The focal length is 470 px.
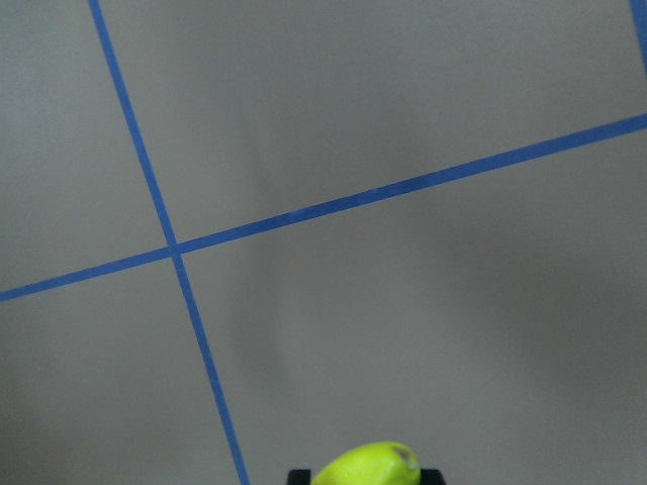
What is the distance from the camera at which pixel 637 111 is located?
31.1 centimetres

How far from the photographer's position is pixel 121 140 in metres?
0.422

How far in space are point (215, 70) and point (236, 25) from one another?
39mm

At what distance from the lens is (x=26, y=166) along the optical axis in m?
0.456

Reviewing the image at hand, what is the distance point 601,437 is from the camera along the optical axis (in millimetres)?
349

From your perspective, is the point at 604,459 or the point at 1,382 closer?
the point at 604,459

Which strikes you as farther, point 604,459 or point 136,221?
point 136,221

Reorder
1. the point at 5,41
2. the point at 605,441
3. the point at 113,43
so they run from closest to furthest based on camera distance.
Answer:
the point at 605,441
the point at 113,43
the point at 5,41

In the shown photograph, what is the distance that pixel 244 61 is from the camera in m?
0.380

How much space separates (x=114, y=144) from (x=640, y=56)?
1.373 ft

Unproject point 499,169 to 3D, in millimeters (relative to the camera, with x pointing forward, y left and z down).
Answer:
(340, -128, -52)

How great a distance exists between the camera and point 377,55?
1.152 ft

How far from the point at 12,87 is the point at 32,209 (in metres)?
0.118

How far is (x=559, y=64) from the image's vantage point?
0.319 meters

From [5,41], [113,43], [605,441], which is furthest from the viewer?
[5,41]

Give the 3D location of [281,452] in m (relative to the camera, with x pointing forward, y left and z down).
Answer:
(0.426, 0.039, 0.193)

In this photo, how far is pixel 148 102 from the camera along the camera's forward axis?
0.409 metres

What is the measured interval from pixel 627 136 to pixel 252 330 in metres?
0.325

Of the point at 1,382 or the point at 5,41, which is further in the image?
the point at 1,382

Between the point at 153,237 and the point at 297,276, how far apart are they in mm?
143

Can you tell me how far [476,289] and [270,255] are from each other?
0.170 meters

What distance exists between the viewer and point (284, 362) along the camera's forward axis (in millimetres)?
412

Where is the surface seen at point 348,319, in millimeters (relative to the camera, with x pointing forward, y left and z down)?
(390, -21, 66)
